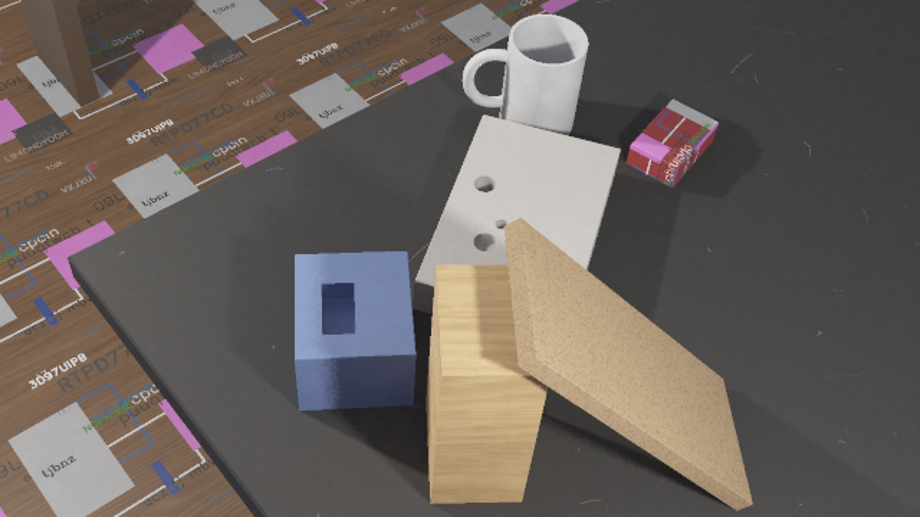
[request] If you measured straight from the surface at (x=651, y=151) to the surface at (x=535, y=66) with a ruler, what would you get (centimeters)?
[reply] roughly 12.7 centimetres
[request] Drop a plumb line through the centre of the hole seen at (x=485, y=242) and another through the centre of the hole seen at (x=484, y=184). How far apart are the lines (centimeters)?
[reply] roughly 6.2 centimetres
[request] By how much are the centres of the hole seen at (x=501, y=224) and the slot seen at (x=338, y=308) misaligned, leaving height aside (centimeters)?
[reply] roughly 16.3 centimetres
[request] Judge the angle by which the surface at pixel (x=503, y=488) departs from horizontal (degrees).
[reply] roughly 90°
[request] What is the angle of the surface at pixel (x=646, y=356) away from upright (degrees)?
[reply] roughly 43°
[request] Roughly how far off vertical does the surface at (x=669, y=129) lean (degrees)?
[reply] roughly 90°
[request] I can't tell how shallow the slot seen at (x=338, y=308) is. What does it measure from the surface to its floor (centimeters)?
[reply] roughly 1.7 centimetres
